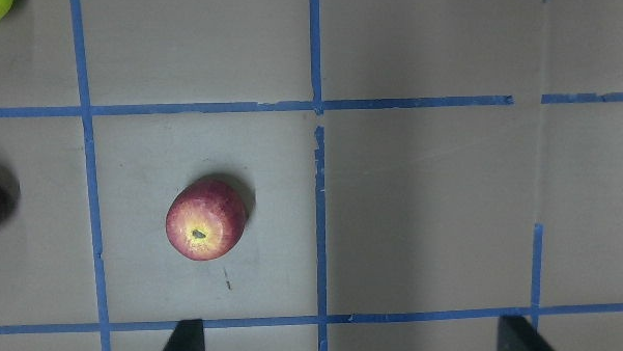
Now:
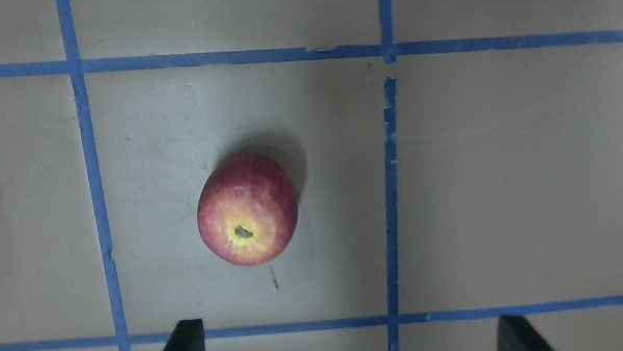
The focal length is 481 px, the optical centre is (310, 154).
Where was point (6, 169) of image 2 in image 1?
[27, 184]
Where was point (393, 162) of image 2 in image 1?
[322, 190]
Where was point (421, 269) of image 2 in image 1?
[345, 278]
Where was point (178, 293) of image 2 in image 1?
[152, 289]
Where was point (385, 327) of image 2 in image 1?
[316, 326]
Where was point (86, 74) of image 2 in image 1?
[94, 116]
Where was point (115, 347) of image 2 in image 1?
[98, 332]
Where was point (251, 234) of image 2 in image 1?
[204, 235]
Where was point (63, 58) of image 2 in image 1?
[78, 104]
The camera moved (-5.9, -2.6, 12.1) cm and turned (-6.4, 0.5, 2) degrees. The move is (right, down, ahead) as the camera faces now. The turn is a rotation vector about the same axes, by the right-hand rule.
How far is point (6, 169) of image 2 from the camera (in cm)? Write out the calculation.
Match in image 1: (27, 184)
Lens distortion: small
Corrected for the turn = (27, 184) rotated by (6.4, -0.5, -2) degrees = (22, 140)
Disparity in y = 140 - 169 = -29 px
Pixels from centre = 140 - 154 = -14 px
Depth = (focal length · move down - pixels from centre · move ahead) / disparity = (481 · (-2.6) - (-14) · 12.1) / (-29) = (-1250.6 - (-169.4)) / (-29) = -1081.2 / (-29) = 37.3 cm
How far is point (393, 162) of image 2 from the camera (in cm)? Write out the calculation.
Match in image 1: (322, 190)
Lens distortion: small
Corrected for the turn = (322, 190) rotated by (6.4, -0.5, -2) degrees = (318, 136)
Disparity in x = 318 - 393 = -75 px
Pixels from centre = 318 - 310 = 8 px
Depth = (focal length · move right - pixels from centre · move ahead) / disparity = (481 · (-5.9) - 8 · 12.1) / (-75) = (-2837.9 - 96.8) / (-75) = -2934.7 / (-75) = 39.1 cm
